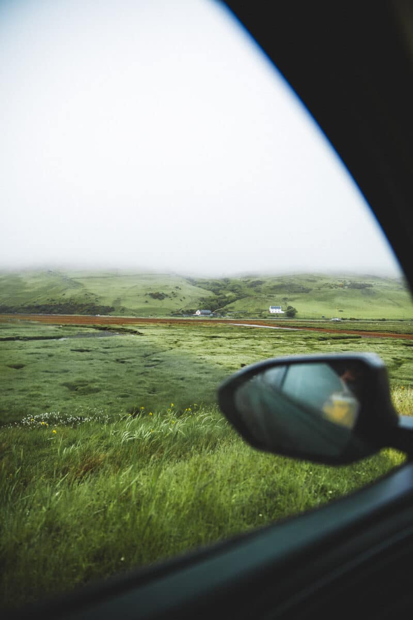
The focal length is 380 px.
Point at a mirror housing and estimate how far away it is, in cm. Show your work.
Position in the image: (314, 407)
Edges: (218, 400), (396, 413)
Size in the image = sqrt((396 - 218)^2 + (413 - 400)^2) = 178 px
True size ≈ 22.0 cm
Distance from the camera = focal length * true size / size in the image = 380 * 22.0 / 178 = 47.0 cm
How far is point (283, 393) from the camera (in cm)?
50.9
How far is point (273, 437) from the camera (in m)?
0.492
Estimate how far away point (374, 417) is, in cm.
43.6
